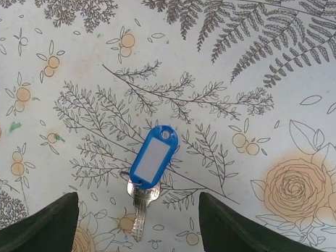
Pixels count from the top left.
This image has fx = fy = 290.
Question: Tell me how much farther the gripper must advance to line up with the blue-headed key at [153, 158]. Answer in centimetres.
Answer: ~5.3 centimetres.

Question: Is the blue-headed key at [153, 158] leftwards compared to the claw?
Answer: No.

